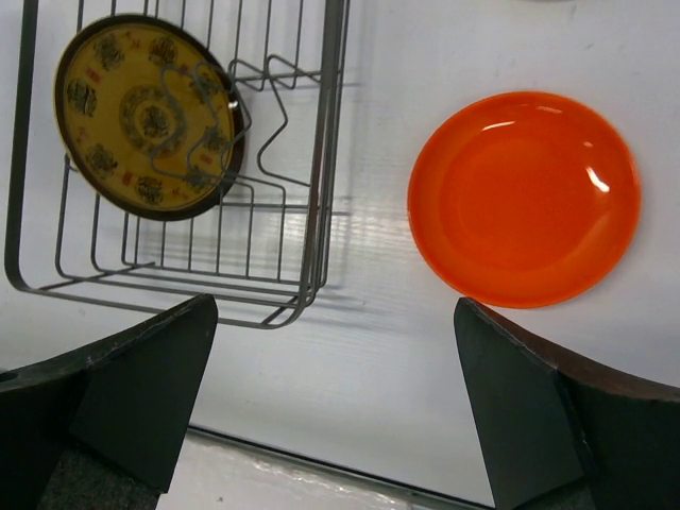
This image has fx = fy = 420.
Q: In this photo, would you say the rack at x=256, y=250 is down or up from the brown-yellow patterned plate at x=121, y=122?
A: down
Q: Hey, the place where the rack at x=256, y=250 is: how would the orange plate at x=525, y=185 have to move to get there, in the camera's left/right, up/down and forward/back? Answer in metres. Roughly is fine. Positive means left and down and forward.
A: [0.21, 0.05, 0.08]
Q: Which side of the image would the brown-yellow patterned plate at x=121, y=122 move toward on its way to the orange plate at x=525, y=185, the left or the right?
A: right
Q: So the gripper opens to 0.3 metres. Is the orange plate at x=525, y=185 too wide for it?
A: No
